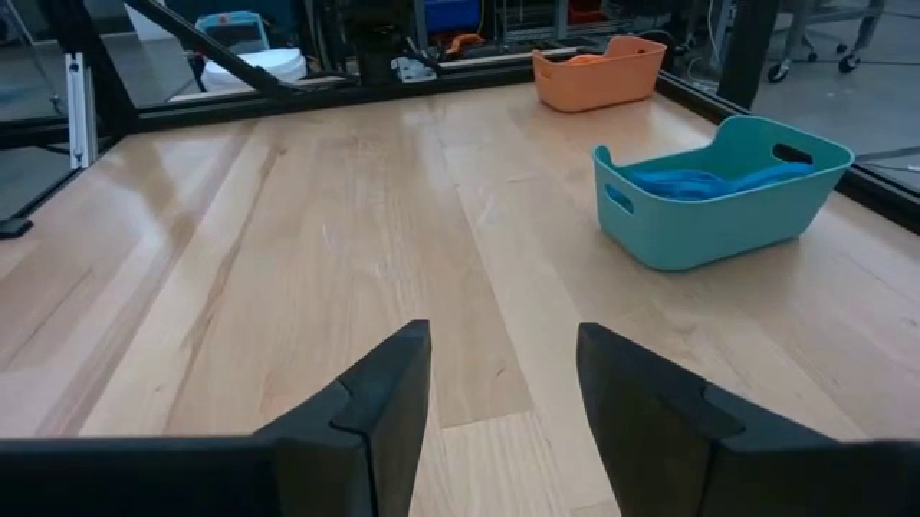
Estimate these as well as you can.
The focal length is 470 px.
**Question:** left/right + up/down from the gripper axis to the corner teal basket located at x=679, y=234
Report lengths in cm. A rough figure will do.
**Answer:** right: 12 cm / down: 3 cm

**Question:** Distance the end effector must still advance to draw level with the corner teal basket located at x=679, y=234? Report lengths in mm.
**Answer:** 178 mm

